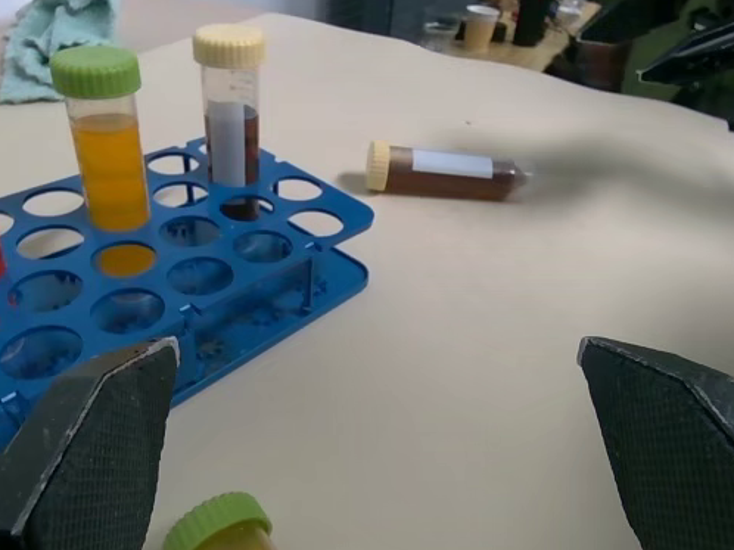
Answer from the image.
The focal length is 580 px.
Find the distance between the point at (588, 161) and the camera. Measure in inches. It's roughly 19.3 in from the lens.
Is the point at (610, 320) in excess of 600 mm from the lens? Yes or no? No.
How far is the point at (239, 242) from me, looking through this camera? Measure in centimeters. That's 27.0 cm.
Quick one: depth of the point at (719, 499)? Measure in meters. It's 0.067 m away.
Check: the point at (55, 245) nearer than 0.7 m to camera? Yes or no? Yes.
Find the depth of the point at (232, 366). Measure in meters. Somewhere near 0.257 m.
